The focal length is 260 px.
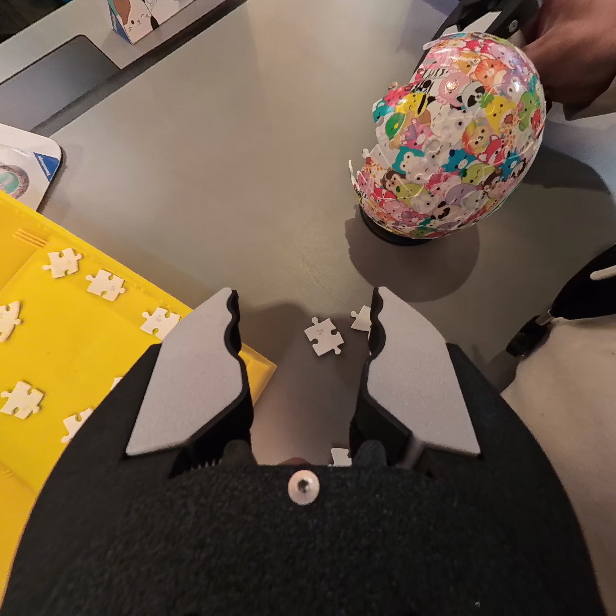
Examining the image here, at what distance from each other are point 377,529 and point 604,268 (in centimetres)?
23.1

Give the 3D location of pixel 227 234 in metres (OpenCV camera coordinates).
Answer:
(-0.083, -0.076, 0.269)

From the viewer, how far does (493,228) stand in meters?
0.260

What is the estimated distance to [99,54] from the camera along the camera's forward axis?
0.332 metres

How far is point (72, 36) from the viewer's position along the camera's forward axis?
0.341 metres

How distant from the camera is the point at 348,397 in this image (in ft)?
0.747

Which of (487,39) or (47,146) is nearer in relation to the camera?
(487,39)

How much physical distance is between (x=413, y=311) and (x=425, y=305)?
15.5 centimetres

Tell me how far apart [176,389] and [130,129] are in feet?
1.213

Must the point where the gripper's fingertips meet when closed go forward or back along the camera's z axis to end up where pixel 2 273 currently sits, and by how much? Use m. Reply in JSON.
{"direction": "forward", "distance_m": 0.108}

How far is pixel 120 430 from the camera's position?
63 millimetres

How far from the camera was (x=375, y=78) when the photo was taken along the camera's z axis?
310 mm

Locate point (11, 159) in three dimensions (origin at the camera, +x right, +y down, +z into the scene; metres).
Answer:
(-0.329, -0.164, 0.286)

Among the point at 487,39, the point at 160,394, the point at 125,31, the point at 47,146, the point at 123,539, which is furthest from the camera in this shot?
the point at 125,31

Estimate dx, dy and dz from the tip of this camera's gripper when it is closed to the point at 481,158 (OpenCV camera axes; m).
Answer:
(0.102, -0.077, 0.007)

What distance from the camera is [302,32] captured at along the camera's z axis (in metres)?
0.331

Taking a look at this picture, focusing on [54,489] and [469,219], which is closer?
[54,489]

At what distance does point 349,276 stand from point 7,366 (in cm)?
33.2

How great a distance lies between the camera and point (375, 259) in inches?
10.11

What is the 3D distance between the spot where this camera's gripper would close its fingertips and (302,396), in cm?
12.4

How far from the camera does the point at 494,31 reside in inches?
7.30

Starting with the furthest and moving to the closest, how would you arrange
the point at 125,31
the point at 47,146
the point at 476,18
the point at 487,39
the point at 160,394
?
the point at 125,31, the point at 47,146, the point at 476,18, the point at 487,39, the point at 160,394

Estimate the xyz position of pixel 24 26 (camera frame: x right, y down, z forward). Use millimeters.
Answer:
(-1482, -1476, 1353)

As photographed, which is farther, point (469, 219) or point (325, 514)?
point (469, 219)

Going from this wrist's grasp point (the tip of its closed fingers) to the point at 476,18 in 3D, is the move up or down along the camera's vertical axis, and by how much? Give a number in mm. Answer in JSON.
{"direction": "up", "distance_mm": 233}

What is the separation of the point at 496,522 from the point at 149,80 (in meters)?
0.480

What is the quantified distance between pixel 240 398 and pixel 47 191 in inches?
14.90
